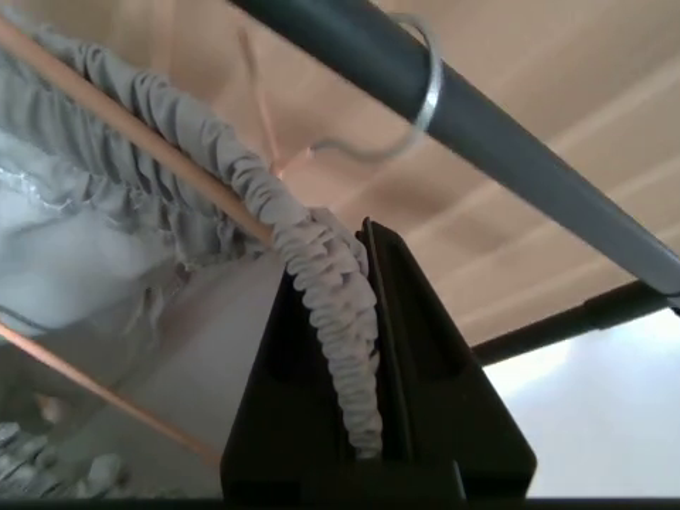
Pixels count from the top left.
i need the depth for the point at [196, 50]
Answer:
0.391 m
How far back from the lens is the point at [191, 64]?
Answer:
0.405 m
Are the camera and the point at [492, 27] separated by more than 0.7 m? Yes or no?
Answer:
no
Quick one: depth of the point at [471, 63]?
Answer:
0.433 m
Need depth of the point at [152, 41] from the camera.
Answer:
0.379 m
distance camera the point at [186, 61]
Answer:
0.401 m
